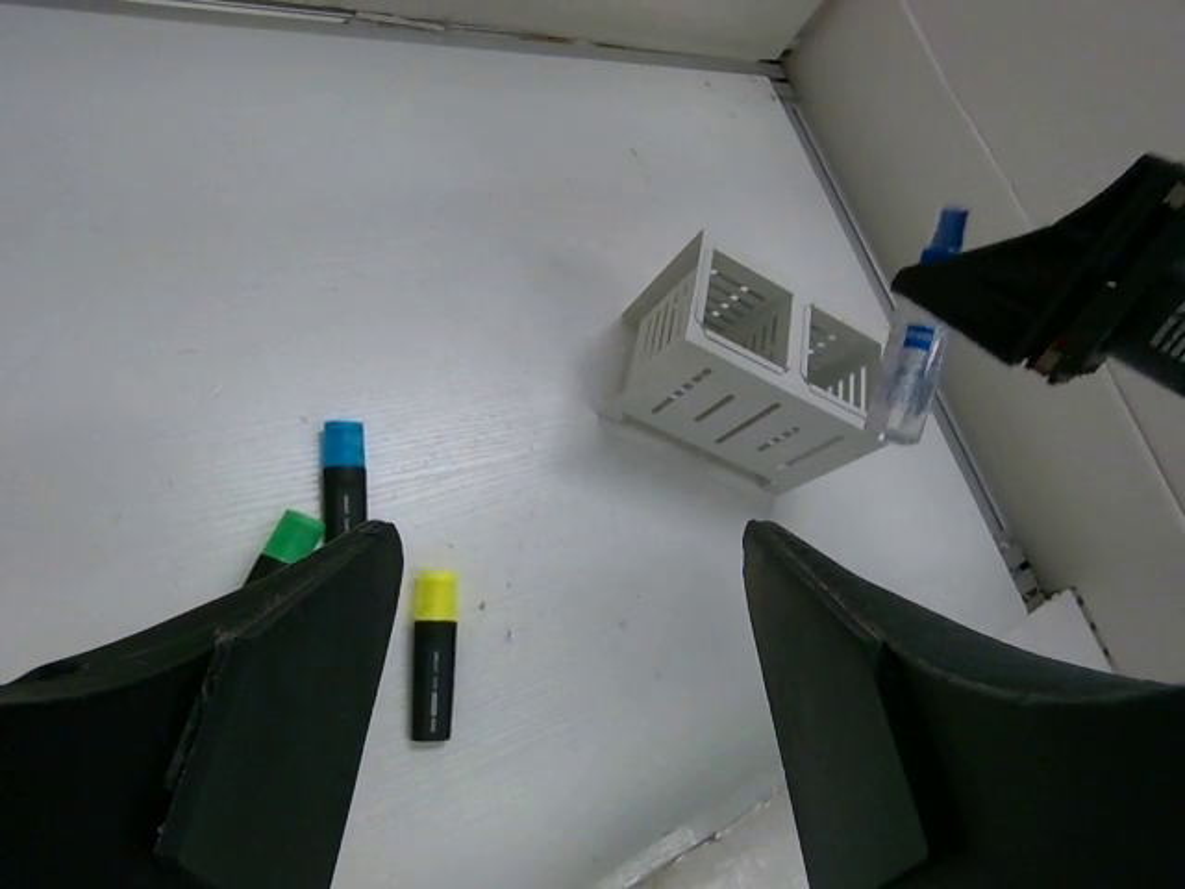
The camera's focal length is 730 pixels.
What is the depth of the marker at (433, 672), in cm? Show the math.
True span: about 10.3 cm
Endpoints: (432, 741), (436, 571)
Span in the image = sqrt((436 - 432)^2 + (741 - 571)^2) = 170 px
Depth = focal length * true span / span in the image = 730 * 10.3 / 170 = 44.2 cm
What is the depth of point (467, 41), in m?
0.674
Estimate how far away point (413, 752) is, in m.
0.438
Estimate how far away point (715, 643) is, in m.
0.564
